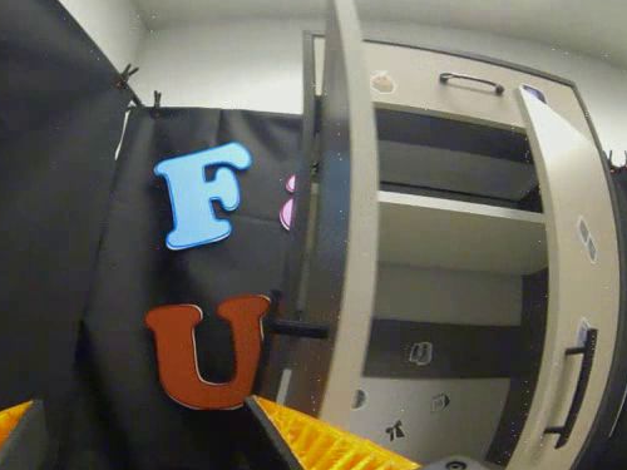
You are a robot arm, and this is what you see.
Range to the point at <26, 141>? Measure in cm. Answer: About 66 centimetres from the camera.
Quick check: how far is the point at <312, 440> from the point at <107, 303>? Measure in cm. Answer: Somewhere around 97 centimetres.
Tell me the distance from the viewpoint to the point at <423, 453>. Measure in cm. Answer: About 59 centimetres.
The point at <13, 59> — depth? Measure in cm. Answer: Somewhere near 56 centimetres.
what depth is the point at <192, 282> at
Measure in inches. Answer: Close to 40 inches.
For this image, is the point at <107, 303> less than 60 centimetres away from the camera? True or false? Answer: false
